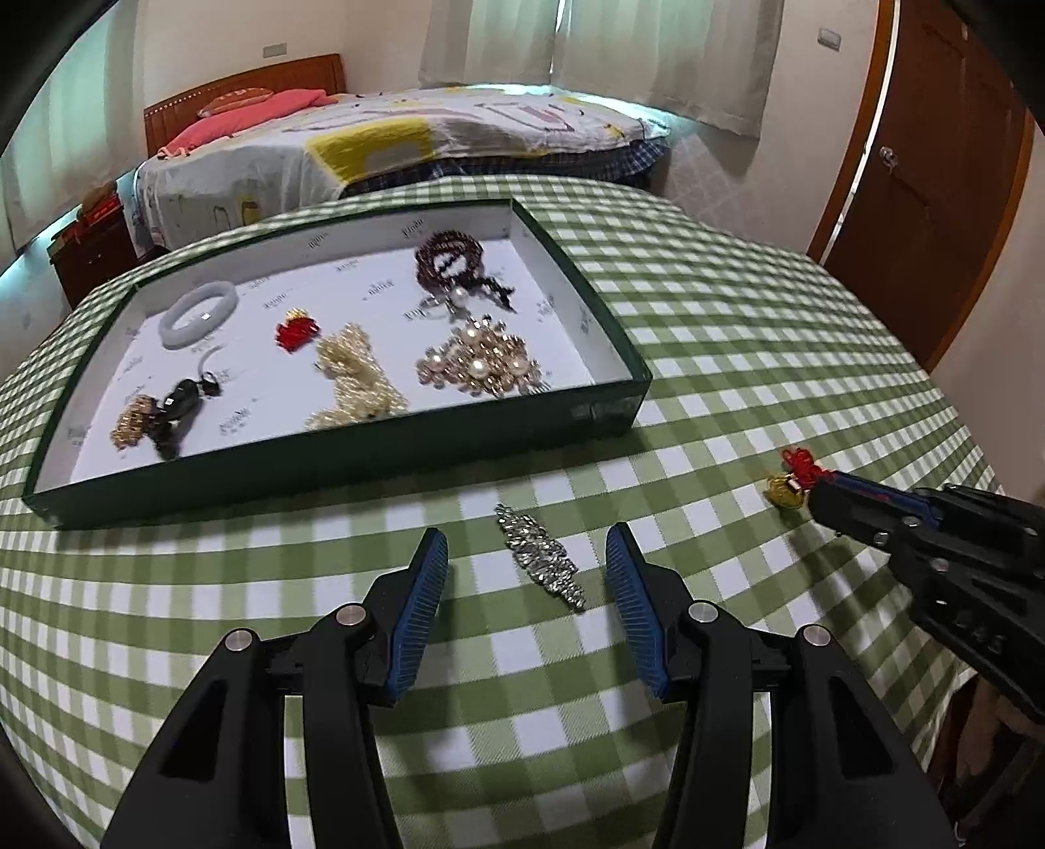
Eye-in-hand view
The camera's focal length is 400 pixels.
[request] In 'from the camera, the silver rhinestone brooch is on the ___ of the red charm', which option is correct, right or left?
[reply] Right
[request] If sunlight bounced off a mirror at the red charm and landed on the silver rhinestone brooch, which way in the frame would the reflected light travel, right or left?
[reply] Right
